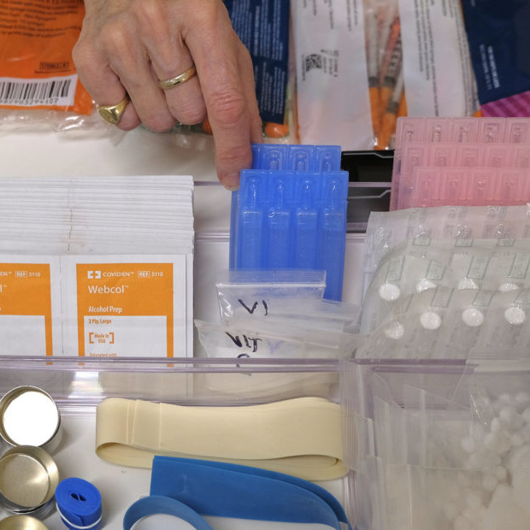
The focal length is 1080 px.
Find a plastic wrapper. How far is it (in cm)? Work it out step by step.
Location: (273, 342)
Opposite edges: (198, 336), (356, 346)
Apparent size = sqrt((356 - 198)^2 + (346 - 336)^2) = 158 px
True size: about 7.3 cm
Depth = focal length * true size / apparent size = 1080 * 7.3 / 158 = 49.9 cm
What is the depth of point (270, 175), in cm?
51.0
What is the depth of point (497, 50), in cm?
61.6
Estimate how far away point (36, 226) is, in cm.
51.9
